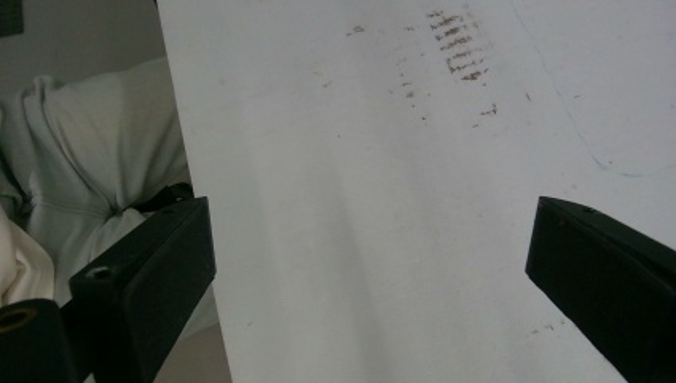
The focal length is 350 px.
How far is the surface at (598, 147) from me, looking through this camera, in m? A rough figure will do. Digits only.
0.27

How far away from the viewer does the surface at (375, 329) sit, in m? A rough figure will do. Digits only.
0.24

Where along the depth axis is the surface at (652, 208), counting from the camera, in m? A rough figure will do. Digits only.
0.26

From the camera, how far is the surface at (40, 94), in m? A rough figure will do. Digits only.
0.40

What distance separates the surface at (252, 29) from the surface at (514, 83), in m? A rough figure will do. Digits only.
0.22

Please tell me the depth of the surface at (252, 29) as seen from the camera. Answer in m. A rough figure will do. Digits only.
0.30

